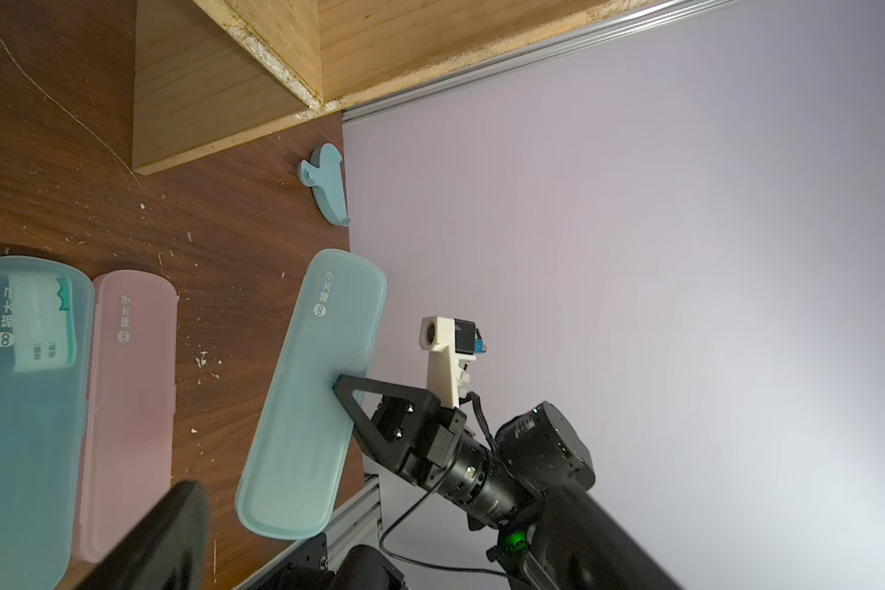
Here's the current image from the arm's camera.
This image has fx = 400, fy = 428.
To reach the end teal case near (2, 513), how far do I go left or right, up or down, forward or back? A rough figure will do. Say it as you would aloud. Twenty-five centimetres left, seventeen centimetres down and ten centimetres forward
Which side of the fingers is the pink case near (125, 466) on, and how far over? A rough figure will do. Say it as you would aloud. Twenty-two centimetres left
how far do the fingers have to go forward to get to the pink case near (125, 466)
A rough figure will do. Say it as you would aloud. Seventeen centimetres
